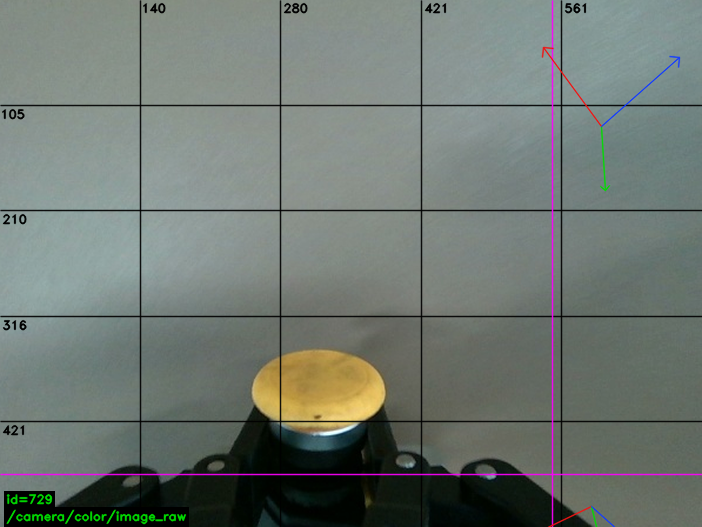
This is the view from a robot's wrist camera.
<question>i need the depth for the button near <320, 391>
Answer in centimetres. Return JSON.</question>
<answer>{"estimate_cm": 13.3}</answer>
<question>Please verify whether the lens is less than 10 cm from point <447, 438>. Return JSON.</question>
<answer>{"estimate": false}</answer>
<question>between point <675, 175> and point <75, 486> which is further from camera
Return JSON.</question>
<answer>{"estimate": "point <75, 486>"}</answer>
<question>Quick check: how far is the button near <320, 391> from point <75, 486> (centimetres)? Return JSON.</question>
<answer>{"estimate_cm": 15.9}</answer>
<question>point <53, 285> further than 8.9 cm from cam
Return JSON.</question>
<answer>{"estimate": true}</answer>
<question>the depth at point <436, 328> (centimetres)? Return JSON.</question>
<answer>{"estimate_cm": 18.9}</answer>
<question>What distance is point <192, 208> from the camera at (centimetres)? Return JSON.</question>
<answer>{"estimate_cm": 19.0}</answer>
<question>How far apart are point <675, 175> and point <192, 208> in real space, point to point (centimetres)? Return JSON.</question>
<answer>{"estimate_cm": 19.5}</answer>
